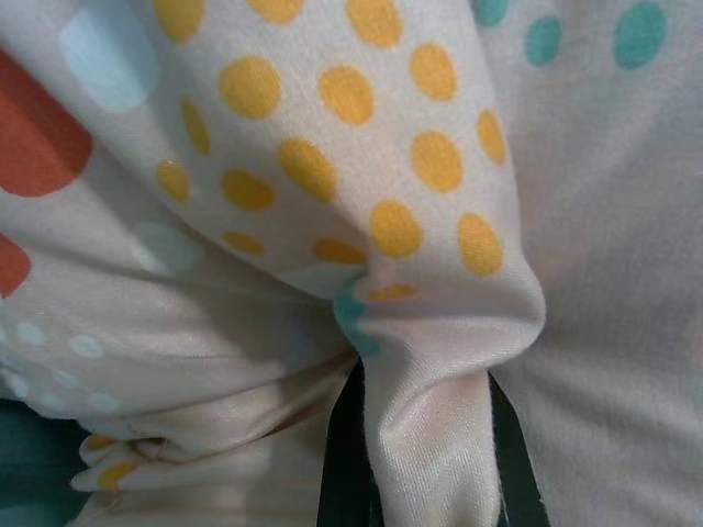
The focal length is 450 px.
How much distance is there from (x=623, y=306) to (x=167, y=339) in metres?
0.09

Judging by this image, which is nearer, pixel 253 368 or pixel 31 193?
pixel 31 193

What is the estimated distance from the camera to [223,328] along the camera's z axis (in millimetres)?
94

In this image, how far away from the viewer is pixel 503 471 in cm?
6.6

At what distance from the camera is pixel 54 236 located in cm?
7.8

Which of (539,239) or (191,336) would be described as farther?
(191,336)

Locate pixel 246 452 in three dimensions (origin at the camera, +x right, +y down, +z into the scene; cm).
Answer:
(-2.6, 4.4, 10.4)

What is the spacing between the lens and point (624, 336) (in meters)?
0.07

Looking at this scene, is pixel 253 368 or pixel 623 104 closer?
pixel 623 104

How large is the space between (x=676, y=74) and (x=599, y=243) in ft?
0.08

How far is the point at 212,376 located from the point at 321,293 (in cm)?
4.0

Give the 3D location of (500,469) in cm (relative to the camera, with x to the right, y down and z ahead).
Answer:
(2.1, 3.0, 6.6)

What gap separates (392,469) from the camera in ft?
0.20

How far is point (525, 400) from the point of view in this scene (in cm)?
8.8

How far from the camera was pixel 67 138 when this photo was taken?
0.07 meters

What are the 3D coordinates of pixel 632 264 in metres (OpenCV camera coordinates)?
(0.041, 0.000, 0.067)

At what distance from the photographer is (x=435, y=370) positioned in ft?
0.20

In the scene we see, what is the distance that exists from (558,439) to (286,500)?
0.207 ft

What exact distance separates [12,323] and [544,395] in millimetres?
108

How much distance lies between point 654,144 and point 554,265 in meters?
0.02

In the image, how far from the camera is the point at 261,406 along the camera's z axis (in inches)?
4.03
